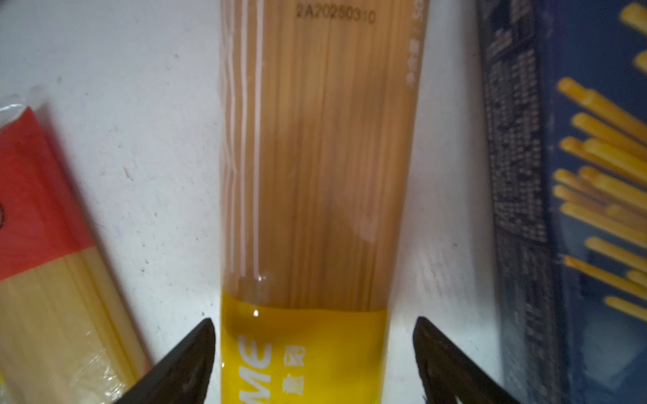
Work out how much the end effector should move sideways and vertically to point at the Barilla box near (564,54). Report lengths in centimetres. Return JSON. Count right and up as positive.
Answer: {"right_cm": 6.9, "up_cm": 9.4}
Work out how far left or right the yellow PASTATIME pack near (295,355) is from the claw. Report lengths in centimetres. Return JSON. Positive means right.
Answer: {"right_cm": -0.7}
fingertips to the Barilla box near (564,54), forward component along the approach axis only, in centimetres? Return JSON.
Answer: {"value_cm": 1.1}
